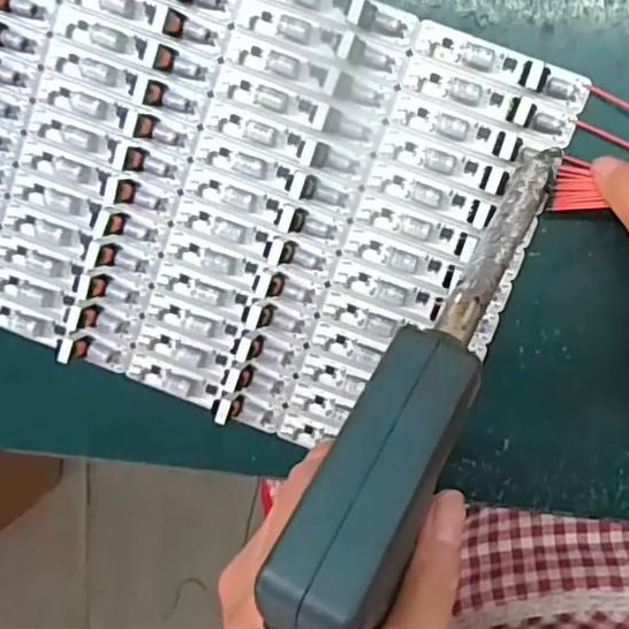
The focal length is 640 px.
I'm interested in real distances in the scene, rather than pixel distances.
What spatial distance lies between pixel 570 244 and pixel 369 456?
141 mm

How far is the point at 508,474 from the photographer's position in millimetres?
289

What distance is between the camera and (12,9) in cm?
28.4

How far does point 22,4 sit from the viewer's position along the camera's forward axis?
284 millimetres

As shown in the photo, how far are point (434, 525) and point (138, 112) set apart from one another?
0.666ft

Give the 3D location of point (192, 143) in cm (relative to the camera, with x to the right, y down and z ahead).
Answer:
(-5.0, -7.6, 28.5)

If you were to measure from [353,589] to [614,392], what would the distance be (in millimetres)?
164

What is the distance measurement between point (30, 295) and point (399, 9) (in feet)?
0.679

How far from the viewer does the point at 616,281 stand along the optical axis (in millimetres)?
255

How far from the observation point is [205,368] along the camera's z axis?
1.012 feet

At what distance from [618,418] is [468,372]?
0.130 metres

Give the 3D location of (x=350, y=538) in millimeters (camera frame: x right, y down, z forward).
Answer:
(11, 54, 166)

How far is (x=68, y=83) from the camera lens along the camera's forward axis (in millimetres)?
291

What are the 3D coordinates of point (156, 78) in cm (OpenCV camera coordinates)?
(-6.4, -10.0, 27.3)

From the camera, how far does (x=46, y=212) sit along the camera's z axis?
12.17 inches

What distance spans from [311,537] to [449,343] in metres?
0.062

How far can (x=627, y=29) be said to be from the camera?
0.231 meters

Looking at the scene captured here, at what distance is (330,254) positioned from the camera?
0.929ft
